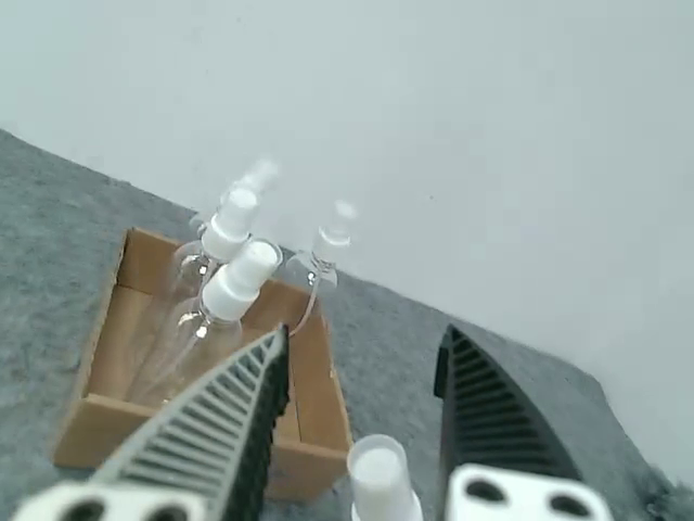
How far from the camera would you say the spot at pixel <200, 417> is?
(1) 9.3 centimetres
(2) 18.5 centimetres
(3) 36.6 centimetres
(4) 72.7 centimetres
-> (1)
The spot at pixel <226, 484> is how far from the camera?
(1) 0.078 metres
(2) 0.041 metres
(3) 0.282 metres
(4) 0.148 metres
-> (1)
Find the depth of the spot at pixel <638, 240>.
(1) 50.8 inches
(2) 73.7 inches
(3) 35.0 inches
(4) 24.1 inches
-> (4)
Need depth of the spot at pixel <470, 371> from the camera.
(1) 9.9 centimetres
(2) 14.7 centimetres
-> (1)
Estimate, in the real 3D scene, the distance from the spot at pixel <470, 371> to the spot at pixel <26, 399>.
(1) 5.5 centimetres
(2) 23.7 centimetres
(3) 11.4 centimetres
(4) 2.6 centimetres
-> (2)
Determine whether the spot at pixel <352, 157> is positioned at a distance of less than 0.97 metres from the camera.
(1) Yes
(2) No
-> (1)
